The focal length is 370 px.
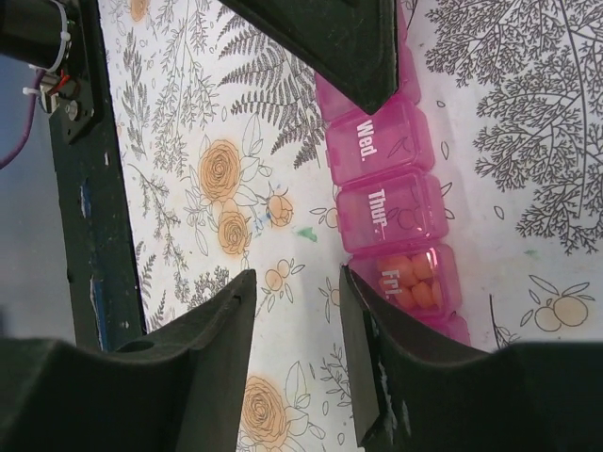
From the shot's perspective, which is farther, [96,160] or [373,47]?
[96,160]

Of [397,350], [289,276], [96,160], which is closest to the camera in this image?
[397,350]

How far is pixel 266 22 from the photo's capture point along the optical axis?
0.11m

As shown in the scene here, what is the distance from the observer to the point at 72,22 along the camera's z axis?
1.136 feet

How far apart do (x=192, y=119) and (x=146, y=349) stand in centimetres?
21.0

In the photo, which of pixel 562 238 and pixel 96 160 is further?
pixel 96 160

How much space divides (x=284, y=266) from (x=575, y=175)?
0.441ft

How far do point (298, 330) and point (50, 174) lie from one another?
1.200 feet

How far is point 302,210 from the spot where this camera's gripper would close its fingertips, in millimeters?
54

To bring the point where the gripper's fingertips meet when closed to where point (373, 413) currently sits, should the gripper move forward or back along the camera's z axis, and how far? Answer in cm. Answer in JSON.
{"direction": "back", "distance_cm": 7.3}

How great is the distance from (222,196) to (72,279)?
23.7cm

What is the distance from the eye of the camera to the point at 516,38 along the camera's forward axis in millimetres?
136

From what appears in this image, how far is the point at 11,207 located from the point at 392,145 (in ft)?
1.79

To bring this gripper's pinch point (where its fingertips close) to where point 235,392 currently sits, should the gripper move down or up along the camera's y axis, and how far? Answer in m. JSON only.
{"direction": "down", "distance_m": 0.025}

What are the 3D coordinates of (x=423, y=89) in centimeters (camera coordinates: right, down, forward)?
(5.2, -6.0, 15.7)

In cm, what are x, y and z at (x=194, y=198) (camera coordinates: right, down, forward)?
(-7.2, -2.2, 25.0)

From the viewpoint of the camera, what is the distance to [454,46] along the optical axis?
0.488 ft

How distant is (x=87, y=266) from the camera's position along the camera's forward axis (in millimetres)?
347

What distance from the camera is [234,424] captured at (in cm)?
9.9

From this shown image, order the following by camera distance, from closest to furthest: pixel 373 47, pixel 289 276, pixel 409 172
1. pixel 373 47
2. pixel 409 172
3. pixel 289 276

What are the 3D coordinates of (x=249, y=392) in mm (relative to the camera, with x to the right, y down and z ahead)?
(-31, 96, 218)

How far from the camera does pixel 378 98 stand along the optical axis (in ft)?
0.42

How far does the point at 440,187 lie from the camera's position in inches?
5.84

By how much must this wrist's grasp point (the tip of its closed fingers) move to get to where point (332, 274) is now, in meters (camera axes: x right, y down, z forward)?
(0.016, 0.003, 0.035)

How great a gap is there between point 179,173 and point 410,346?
0.22 meters

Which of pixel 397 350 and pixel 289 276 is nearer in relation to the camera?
pixel 397 350

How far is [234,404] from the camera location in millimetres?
99
